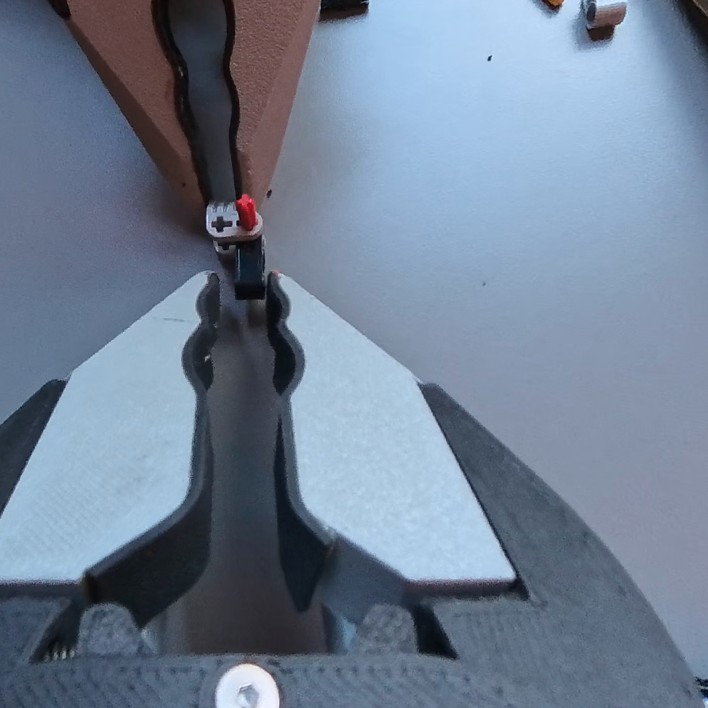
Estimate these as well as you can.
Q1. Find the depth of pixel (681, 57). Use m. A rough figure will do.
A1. 0.17 m

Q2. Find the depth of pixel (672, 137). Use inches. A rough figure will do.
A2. 7 in

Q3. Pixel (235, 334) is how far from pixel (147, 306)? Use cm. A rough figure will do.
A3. 3 cm

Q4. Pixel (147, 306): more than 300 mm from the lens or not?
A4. no

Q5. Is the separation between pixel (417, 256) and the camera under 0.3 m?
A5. yes

